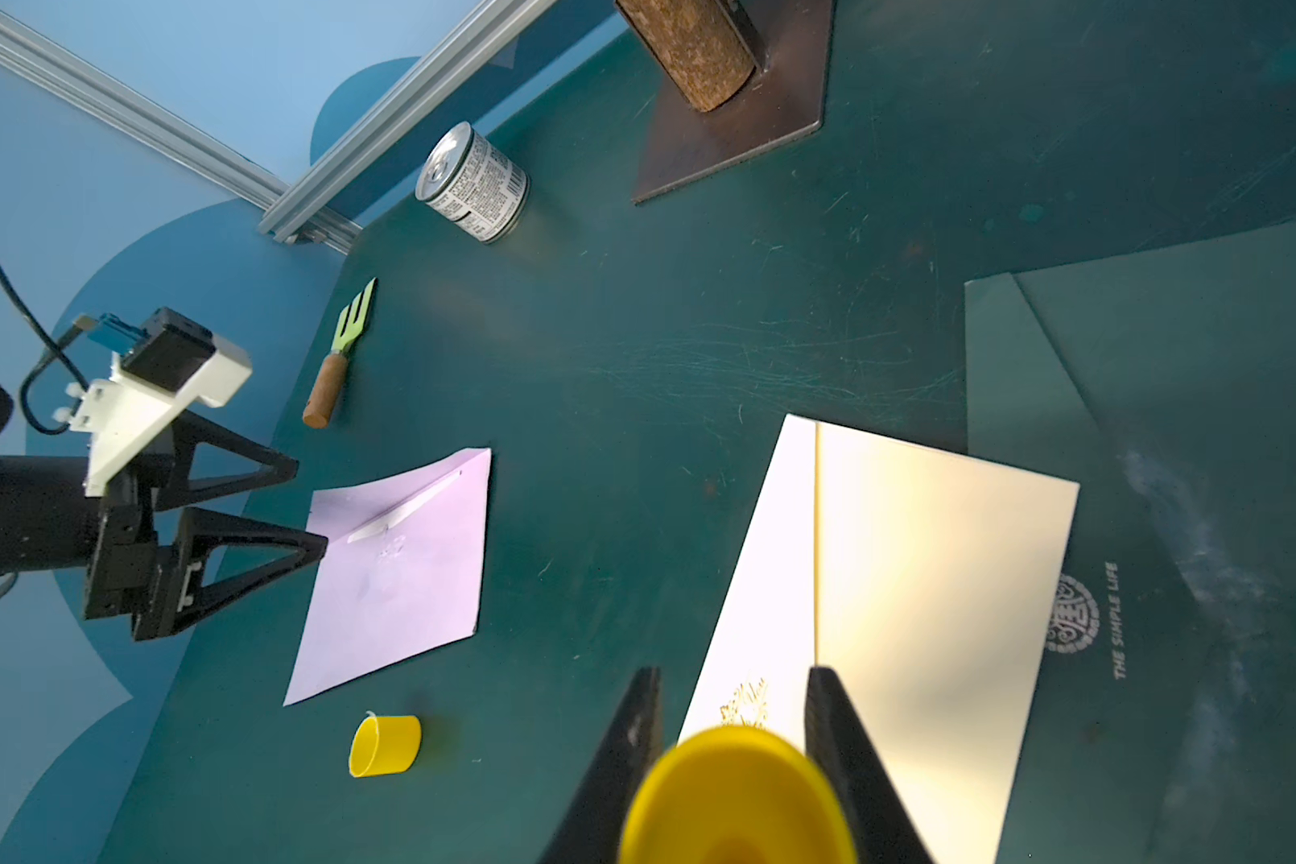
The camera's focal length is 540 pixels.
Q1. How broad is the round yellow cap? In millimetres, please. Return JSON.
A1. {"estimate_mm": 37}

Q2. When you look at this photo, can you tell me which of the two, the dark green envelope at 1282,447 or the round yellow cap, is positioned farther away from the camera that took it? Return JSON.
A2. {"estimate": "round yellow cap"}

Q3. Depth estimate for the cream envelope at 931,597, please. In millimetres, please. Return JSON.
A3. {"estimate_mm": 186}

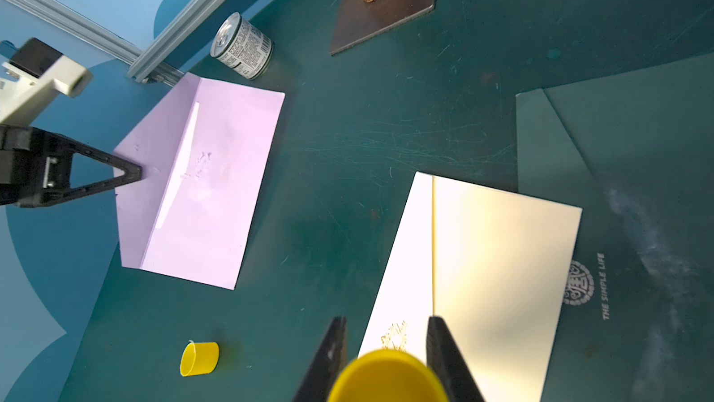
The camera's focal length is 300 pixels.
Q4. How broad is the tin can? In millimetres, please. Return JSON.
A4. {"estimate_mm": 91}

Q5. When you look at this photo, can you tell me which of the two, the cream envelope at 501,268 or the yellow cap, is positioned farther away from the camera that took it? Return JSON.
A5. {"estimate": "yellow cap"}

Q6. Depth estimate for the dark green envelope at 674,138, please. In millimetres, please. Return JSON.
A6. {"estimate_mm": 155}

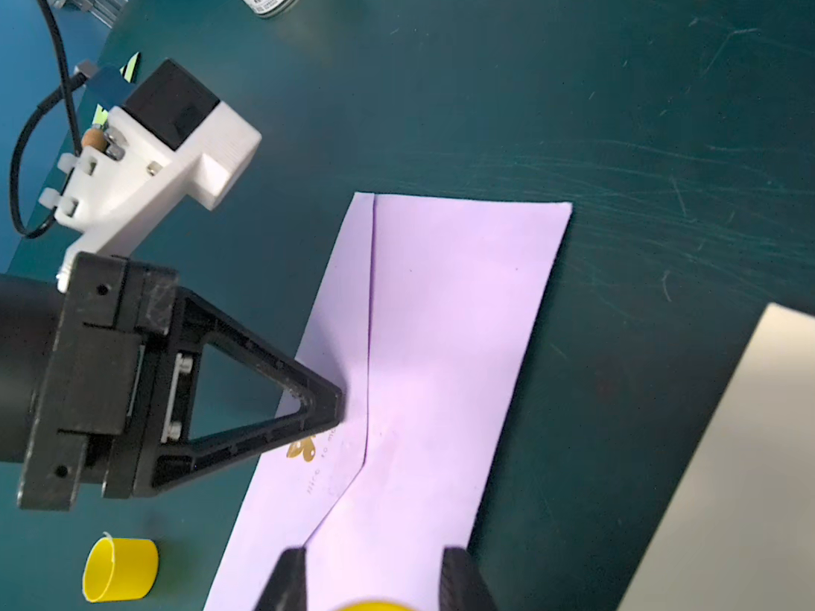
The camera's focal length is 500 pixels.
Q7. When you look at this photo, can you tell me which of the two, the cap or the purple envelope, is positioned farther away from the camera that took it? Return JSON.
A7. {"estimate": "cap"}

